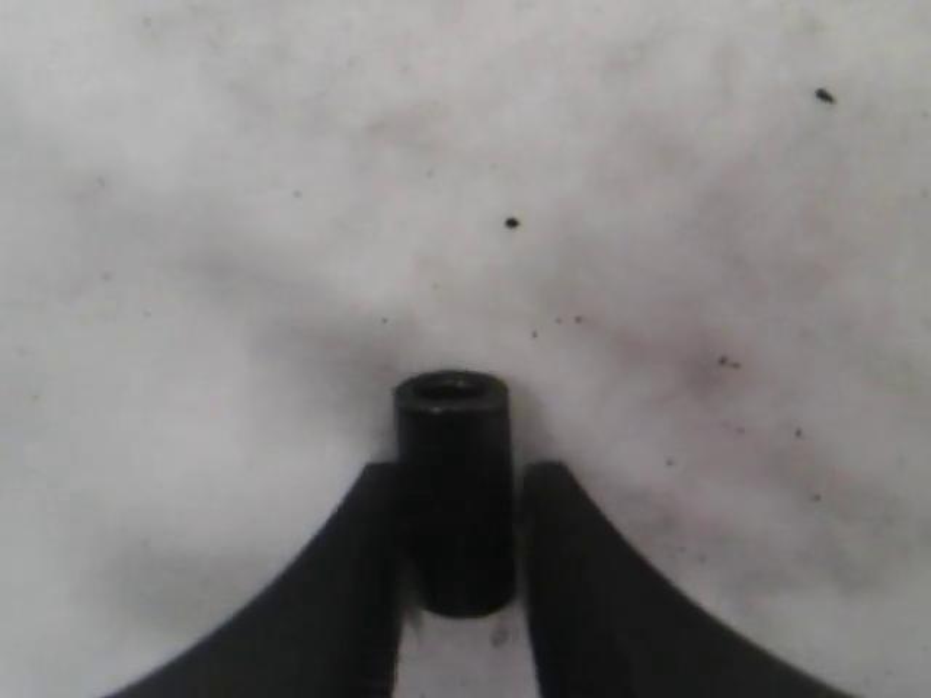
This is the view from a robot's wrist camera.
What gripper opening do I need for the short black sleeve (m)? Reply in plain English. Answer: About 0.016 m, judging by the image.
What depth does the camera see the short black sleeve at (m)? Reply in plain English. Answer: About 0.103 m from the camera.
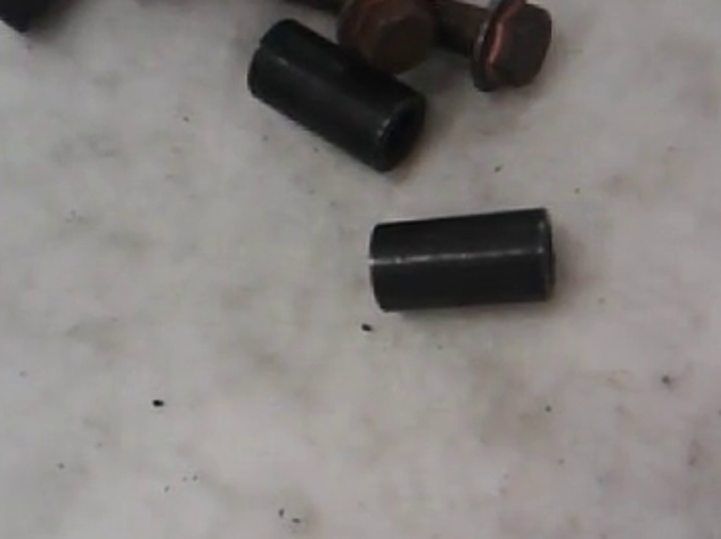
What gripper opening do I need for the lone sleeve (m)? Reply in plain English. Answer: About 0.017 m, judging by the image.
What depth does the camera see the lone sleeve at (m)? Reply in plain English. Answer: About 0.188 m from the camera.
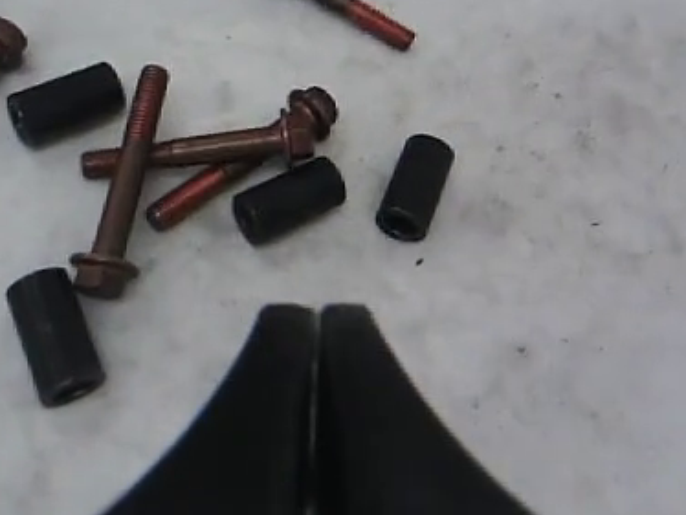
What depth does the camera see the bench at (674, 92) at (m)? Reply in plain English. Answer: About 0.361 m from the camera.
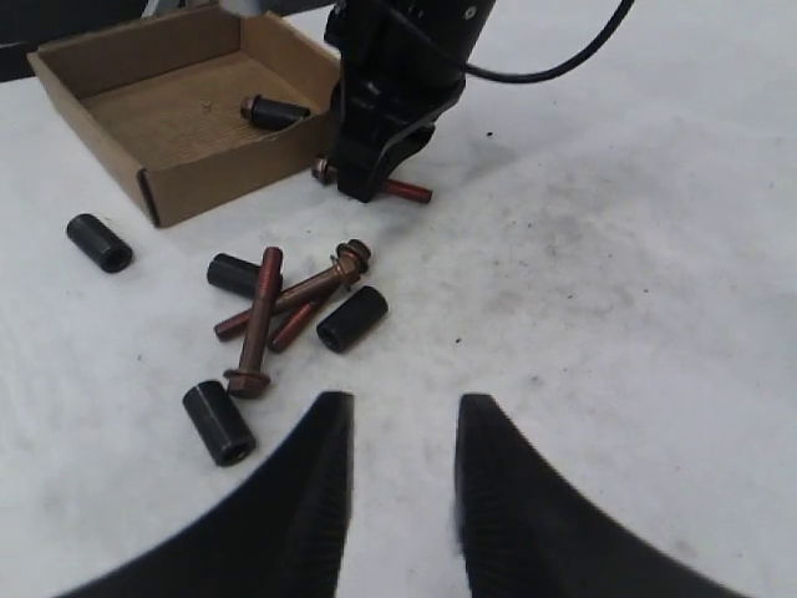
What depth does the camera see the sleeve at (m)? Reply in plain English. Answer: About 0.287 m from the camera.
